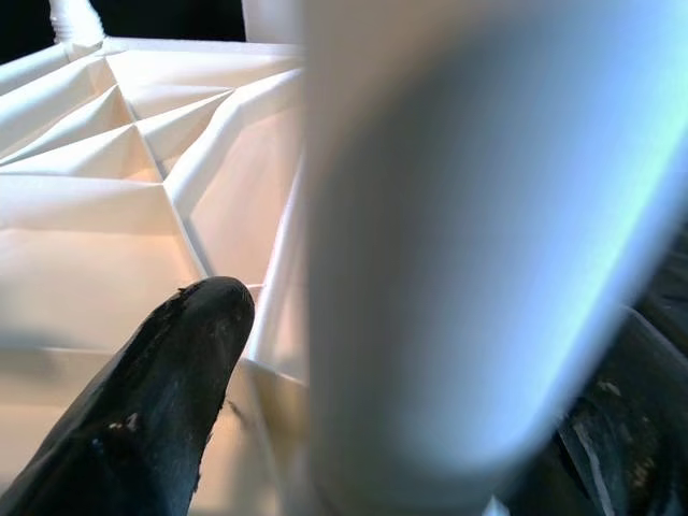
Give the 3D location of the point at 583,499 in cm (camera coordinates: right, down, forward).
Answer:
(3.5, 3.6, 6.4)

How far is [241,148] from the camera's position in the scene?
10.12 inches

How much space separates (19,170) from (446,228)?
0.246 meters

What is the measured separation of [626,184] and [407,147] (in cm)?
2.1

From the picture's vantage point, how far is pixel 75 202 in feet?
0.632

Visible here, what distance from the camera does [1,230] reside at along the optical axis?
0.187 meters

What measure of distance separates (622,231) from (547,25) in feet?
0.073

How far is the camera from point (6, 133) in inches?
9.93

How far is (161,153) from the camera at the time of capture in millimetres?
245

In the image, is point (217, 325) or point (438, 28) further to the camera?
point (217, 325)

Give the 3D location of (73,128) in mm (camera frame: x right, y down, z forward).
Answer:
(-162, -75, 260)

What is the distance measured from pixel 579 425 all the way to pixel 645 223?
0.098 ft

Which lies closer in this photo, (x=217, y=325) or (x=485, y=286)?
(x=485, y=286)

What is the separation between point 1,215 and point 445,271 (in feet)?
0.714

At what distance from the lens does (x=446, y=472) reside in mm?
60

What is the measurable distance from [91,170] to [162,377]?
19.7cm

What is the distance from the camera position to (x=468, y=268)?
46 mm

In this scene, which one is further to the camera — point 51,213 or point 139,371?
point 51,213

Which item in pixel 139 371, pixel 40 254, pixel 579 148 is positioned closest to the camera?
pixel 579 148

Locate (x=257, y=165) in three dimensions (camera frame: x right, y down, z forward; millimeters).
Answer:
(-48, -49, 241)

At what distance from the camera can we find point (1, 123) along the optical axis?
0.263 metres

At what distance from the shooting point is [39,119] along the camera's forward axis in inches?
10.95

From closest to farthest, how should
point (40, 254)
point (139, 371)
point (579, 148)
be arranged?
point (579, 148), point (139, 371), point (40, 254)
